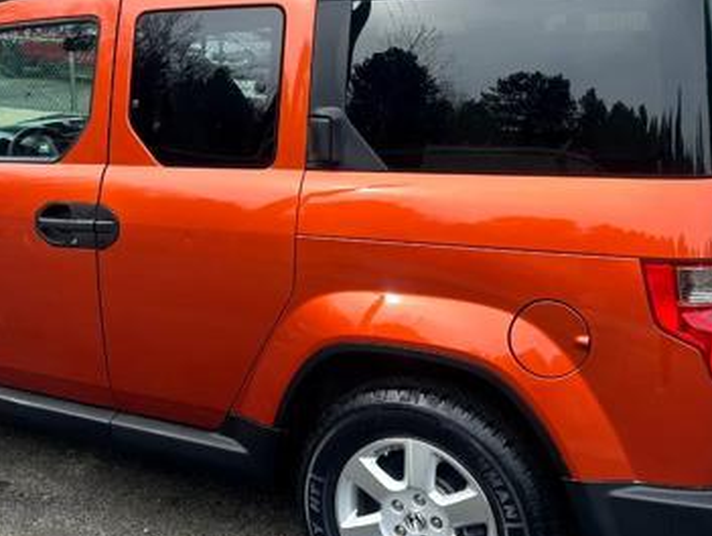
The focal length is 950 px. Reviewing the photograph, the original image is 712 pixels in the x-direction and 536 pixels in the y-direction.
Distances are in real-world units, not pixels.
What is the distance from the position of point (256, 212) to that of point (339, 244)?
0.28 metres

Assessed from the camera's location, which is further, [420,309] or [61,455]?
[61,455]

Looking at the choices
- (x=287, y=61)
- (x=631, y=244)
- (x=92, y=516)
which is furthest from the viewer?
(x=92, y=516)

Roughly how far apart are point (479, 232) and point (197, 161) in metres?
0.93

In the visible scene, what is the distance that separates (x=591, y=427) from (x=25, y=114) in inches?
85.9

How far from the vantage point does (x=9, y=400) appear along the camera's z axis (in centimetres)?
337

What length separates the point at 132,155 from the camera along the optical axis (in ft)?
9.73

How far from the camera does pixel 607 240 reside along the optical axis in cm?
232

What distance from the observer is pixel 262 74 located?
2769mm

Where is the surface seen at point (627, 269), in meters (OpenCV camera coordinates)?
(0.64, 0.00, 2.31)

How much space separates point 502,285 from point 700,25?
78cm

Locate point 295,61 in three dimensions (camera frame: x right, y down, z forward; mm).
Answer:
(-175, -593, 2702)

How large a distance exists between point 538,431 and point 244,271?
92 cm

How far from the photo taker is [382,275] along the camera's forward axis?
101 inches

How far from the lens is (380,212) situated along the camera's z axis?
8.38 feet

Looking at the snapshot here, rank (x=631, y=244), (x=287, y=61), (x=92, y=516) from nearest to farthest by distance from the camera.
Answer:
(x=631, y=244) < (x=287, y=61) < (x=92, y=516)

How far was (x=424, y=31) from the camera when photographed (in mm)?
2571

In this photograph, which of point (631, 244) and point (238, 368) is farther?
point (238, 368)

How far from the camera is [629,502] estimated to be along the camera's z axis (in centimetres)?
244

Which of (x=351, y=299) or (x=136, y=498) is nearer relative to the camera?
(x=351, y=299)

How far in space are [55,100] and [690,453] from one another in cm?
224

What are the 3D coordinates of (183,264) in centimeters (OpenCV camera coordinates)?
(-52, -1, 286)

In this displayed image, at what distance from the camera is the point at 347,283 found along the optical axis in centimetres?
262
